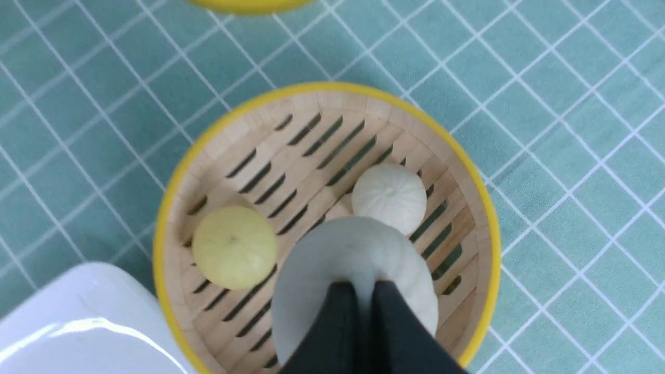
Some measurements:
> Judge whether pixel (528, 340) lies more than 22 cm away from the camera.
Yes
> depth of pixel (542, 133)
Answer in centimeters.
39.0 cm
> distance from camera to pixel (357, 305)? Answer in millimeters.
106 mm
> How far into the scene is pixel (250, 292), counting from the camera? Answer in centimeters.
33.8 cm
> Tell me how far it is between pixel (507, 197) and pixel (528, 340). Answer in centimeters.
11.0 cm
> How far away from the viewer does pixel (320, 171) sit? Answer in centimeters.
35.8 cm
